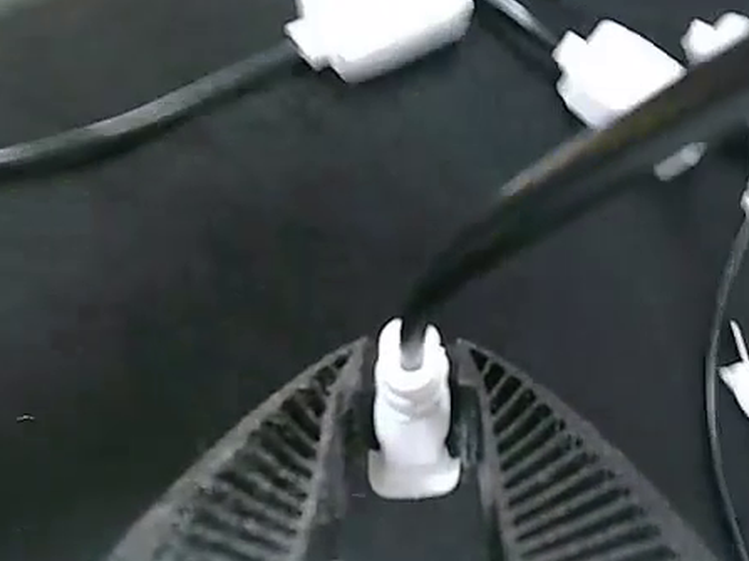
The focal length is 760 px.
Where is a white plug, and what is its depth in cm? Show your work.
Pixel: (414, 434)
Edges: (374, 408), (449, 408)
Size in pixels = 449 - 374 = 75 px
True size ~ 1.2 cm
Distance = focal length * true size / size in pixels = 760 * 1.2 / 75 = 12.2 cm
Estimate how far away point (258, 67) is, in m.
0.248
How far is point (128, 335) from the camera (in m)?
0.218
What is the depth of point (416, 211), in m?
0.247
